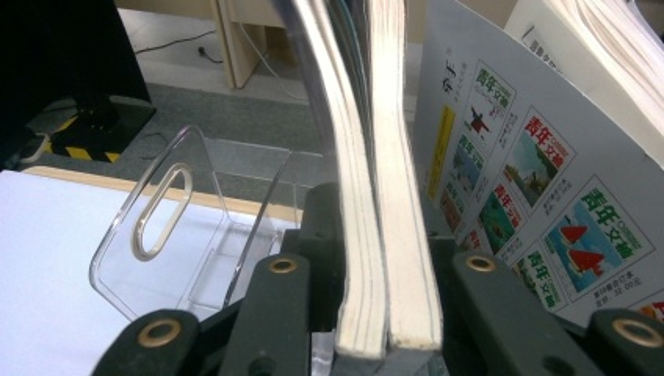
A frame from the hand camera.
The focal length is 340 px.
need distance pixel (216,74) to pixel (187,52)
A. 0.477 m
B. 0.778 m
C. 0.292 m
C.

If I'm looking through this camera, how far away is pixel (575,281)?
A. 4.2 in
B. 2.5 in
A.

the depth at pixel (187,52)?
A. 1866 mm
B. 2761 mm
A.

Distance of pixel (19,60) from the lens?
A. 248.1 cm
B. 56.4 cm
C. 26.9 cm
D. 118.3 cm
D.

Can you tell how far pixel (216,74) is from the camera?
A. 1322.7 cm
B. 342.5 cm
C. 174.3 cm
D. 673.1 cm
C.

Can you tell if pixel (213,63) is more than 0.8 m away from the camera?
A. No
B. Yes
B.

